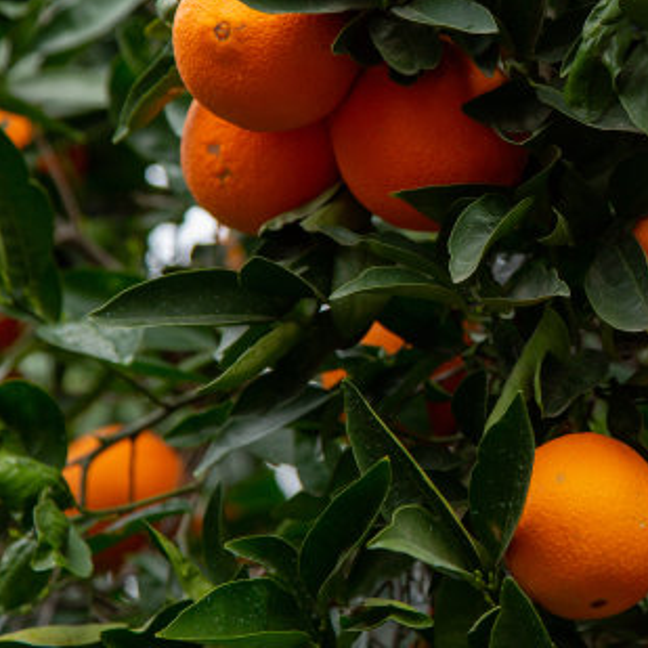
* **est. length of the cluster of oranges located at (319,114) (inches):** 5.7
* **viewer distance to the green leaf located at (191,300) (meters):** 0.861
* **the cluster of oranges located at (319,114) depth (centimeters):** 85.6
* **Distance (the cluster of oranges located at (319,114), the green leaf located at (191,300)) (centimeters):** 9.3
